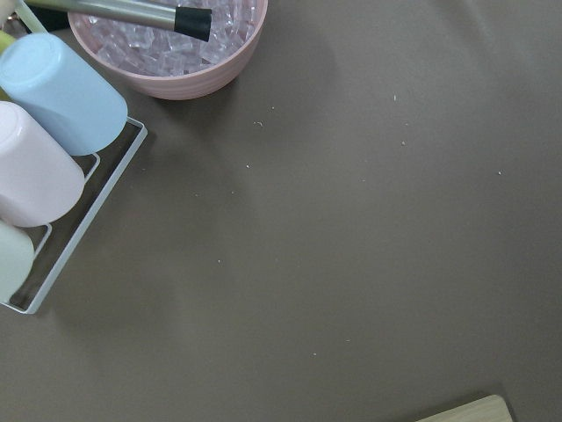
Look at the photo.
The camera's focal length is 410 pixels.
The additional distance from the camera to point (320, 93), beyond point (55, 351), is 0.106 metres.
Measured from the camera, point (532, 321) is 0.416 metres away.
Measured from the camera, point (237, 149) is 0.459 metres away.
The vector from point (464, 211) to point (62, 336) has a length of 0.431 metres.
